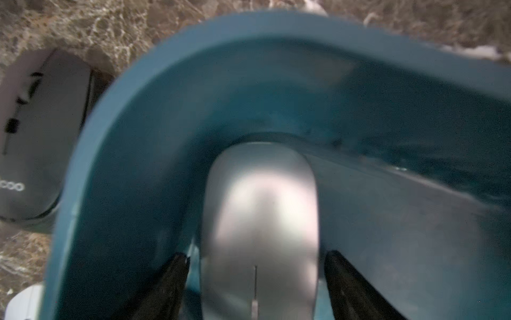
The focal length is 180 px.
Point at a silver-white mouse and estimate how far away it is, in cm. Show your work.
Position in the image: (259, 204)
Edges: (200, 231), (319, 231)
Size in the image = 319 − 200 = 119 px
Actual size ≈ 5.2 cm
Depth = focal length × actual size / size in the image = 180 × 5.2 / 119 = 7.9 cm
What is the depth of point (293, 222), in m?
0.08
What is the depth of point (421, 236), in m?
0.10
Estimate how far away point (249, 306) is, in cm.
7.7
